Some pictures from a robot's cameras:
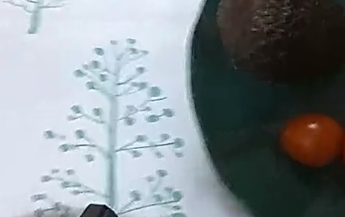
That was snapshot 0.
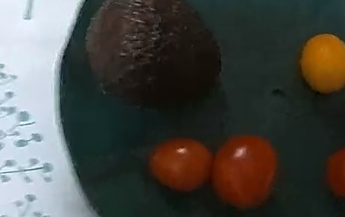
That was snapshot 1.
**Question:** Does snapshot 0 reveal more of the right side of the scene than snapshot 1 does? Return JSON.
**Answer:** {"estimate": "no"}

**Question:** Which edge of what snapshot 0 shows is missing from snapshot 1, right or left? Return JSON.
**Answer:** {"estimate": "left"}

